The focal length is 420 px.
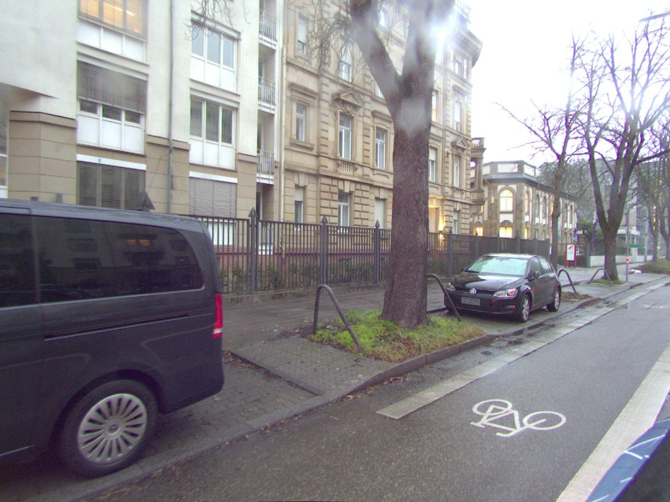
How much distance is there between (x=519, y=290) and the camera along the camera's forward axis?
30.2ft

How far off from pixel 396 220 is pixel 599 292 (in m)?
12.9

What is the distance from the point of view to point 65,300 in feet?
8.31

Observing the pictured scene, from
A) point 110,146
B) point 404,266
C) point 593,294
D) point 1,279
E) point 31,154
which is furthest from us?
point 593,294

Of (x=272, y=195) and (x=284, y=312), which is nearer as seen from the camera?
(x=284, y=312)

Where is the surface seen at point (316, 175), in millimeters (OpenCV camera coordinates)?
(-906, -3460, 19841)

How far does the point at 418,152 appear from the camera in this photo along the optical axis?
684 cm

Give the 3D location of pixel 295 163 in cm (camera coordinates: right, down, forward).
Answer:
(-180, -379, 1862)

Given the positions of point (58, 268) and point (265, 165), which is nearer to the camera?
point (58, 268)

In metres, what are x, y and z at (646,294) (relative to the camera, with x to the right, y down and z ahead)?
(10.66, 1.44, 15.16)

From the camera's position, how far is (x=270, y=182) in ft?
58.2

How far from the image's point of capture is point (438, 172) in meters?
28.7

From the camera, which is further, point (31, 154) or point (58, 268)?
point (31, 154)

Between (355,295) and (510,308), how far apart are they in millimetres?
4145

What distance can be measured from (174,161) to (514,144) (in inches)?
461

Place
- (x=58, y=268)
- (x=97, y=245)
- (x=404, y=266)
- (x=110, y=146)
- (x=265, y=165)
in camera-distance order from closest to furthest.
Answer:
(x=58, y=268), (x=97, y=245), (x=404, y=266), (x=110, y=146), (x=265, y=165)

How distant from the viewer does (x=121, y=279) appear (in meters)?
2.86

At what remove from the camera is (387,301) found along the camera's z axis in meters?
7.24

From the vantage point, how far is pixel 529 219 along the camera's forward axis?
4217cm

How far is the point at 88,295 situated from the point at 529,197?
1801 inches

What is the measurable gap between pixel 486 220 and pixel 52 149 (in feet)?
127

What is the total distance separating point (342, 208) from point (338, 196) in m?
0.95

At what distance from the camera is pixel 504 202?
41542 millimetres
